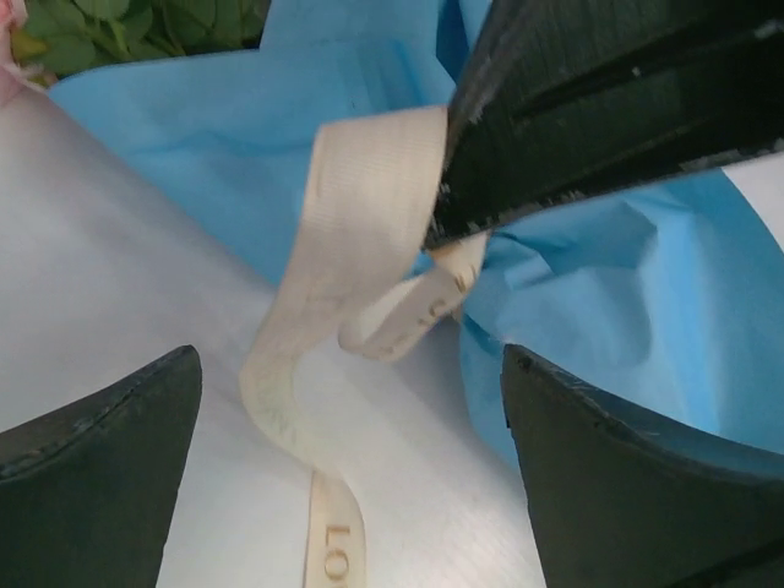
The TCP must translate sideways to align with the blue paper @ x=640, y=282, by 10.0 cm to the right.
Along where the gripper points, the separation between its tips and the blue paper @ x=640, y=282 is 3.8 cm.
